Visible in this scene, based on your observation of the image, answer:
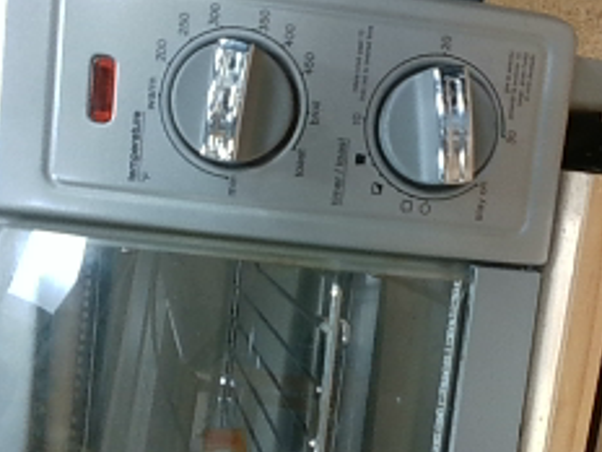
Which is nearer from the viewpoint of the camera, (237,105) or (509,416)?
(237,105)

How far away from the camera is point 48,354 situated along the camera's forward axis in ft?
0.83

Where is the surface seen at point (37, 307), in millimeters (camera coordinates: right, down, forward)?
(-82, 25, 250)

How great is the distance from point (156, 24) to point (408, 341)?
12.4cm

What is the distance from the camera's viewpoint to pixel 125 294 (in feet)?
0.83

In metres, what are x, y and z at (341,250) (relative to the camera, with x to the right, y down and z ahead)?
(0.012, 0.008, 0.245)

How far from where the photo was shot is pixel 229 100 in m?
0.21

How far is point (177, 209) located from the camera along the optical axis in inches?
9.43

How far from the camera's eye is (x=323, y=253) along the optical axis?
24.5cm

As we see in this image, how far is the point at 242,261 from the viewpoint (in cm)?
24.8

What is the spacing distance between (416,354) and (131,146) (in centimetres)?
11.0

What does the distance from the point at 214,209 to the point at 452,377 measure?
93mm

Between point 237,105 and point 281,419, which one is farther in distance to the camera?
point 281,419

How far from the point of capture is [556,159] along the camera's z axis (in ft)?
0.82

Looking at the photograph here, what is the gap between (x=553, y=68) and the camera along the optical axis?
0.25m

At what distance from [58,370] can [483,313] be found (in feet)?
0.45

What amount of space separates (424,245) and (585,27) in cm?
19.0

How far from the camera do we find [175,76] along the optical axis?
23.5 centimetres

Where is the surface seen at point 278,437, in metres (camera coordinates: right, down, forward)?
(-0.007, 0.070, 0.263)

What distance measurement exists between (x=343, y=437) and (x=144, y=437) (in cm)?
6.6
